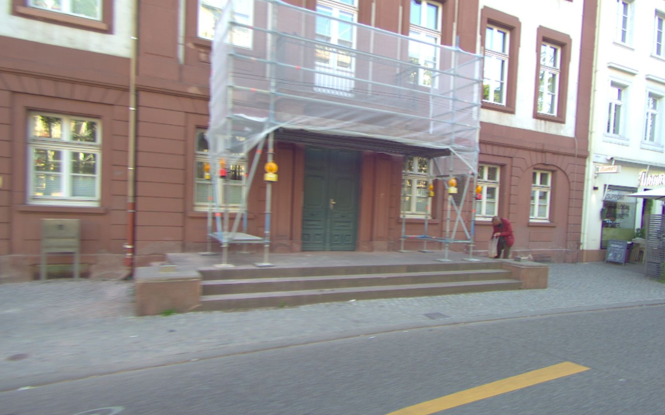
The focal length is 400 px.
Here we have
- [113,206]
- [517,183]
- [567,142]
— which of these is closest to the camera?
[113,206]

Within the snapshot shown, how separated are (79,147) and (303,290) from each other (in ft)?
16.8

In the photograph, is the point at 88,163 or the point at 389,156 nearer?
the point at 88,163

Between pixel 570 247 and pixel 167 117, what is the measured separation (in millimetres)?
13560

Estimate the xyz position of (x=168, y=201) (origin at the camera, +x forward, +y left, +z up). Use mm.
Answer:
(7940, 3285, 116)

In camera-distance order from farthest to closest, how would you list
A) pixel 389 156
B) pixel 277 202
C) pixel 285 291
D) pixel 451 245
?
1. pixel 451 245
2. pixel 389 156
3. pixel 277 202
4. pixel 285 291

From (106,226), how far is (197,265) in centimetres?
245

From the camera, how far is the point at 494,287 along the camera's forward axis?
28.0ft

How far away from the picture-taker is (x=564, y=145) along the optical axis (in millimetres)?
13808

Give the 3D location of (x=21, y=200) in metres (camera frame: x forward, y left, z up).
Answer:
(7.09, 5.63, 0.12)

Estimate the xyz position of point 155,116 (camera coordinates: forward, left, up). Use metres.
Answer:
(7.84, 3.47, 1.72)

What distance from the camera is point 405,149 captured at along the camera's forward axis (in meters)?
9.78

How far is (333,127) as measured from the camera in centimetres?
765

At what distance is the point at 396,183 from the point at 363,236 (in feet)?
5.44

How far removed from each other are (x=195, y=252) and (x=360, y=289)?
11.3 ft

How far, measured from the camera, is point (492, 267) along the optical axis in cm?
916

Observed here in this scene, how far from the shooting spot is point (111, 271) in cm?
768

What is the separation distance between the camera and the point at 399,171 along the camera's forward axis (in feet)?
34.6

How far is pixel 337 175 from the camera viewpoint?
9913 mm

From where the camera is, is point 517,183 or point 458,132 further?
point 517,183

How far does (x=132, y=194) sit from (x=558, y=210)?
43.4 ft

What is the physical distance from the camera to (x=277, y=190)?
888 cm

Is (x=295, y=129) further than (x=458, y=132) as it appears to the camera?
No
